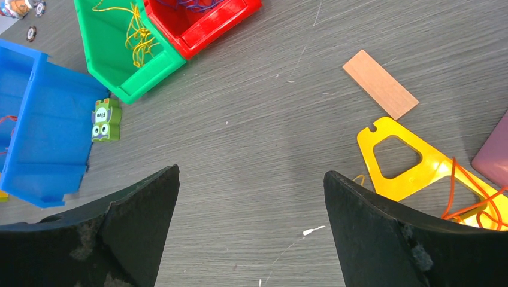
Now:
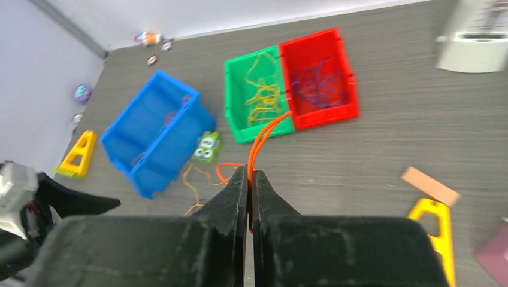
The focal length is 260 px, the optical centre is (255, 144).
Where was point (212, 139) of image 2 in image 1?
[104, 109]
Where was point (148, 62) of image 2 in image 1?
[28, 38]
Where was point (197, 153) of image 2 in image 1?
[94, 133]
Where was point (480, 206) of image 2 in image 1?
[470, 81]
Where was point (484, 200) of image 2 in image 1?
[476, 68]
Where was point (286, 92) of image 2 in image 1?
[145, 6]
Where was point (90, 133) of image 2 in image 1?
out of view
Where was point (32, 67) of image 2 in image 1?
out of view
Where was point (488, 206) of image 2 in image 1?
[483, 76]
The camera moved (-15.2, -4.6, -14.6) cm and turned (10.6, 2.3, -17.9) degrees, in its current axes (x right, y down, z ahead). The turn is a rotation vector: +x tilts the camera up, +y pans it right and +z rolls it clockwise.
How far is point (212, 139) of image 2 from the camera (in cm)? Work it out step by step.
In image 1: (104, 109)
Lens distortion: small
With the camera's turn undone = (104, 109) rotated by (-10.6, -2.3, 17.9) degrees = (105, 110)
Parallax in x = 105 − 212 = -107 px
Pixels from centre = 105 − 255 = -150 px
Depth = (focal length × move right − pixels from centre × move ahead) / parallax = (260 × (-15.2) − (-150) × (-14.6)) / (-107) = (-3952 − 2190) / (-107) = -6142 / (-107) = 57.4 cm
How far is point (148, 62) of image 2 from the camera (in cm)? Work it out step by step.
In image 1: (28, 38)
Lens distortion: small
With the camera's turn undone = (28, 38) rotated by (-10.6, -2.3, 17.9) degrees = (63, 26)
Parallax in x = 63 − 148 = -85 px
Pixels from centre = 63 − 255 = -192 px
Depth = (focal length × move right − pixels from centre × move ahead) / parallax = (260 × (-15.2) − (-192) × (-14.6)) / (-85) = (-3952 − 2803.2) / (-85) = -6755.2 / (-85) = 79.5 cm
